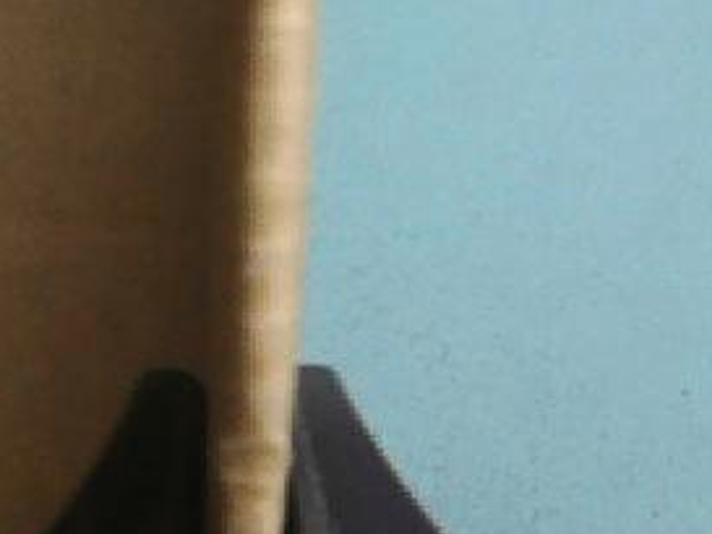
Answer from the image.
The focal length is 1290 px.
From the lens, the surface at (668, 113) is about 50 cm away.
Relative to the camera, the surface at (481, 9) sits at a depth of 49 cm.
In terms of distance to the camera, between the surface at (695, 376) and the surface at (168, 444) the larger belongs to the surface at (695, 376).
